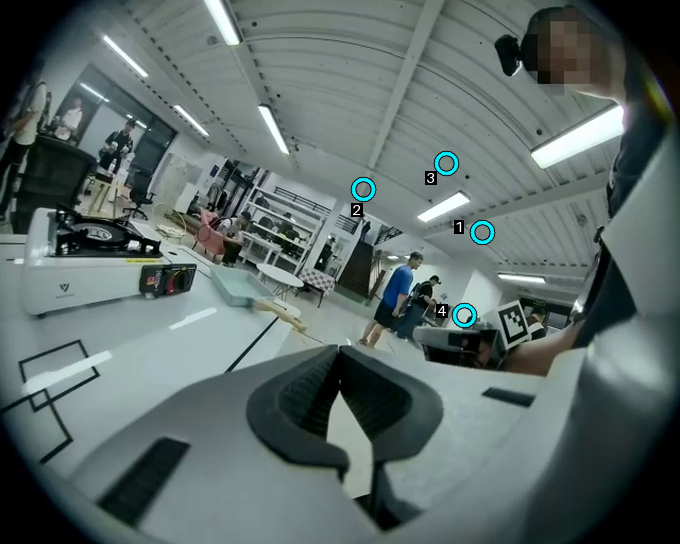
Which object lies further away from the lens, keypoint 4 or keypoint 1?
It would be keypoint 4.

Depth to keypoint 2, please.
Somewhere near 3.24 m.

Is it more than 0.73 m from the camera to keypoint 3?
Yes.

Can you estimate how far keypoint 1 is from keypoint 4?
About 2.03 m.

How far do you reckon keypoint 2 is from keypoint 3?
Roughly 1.80 m.

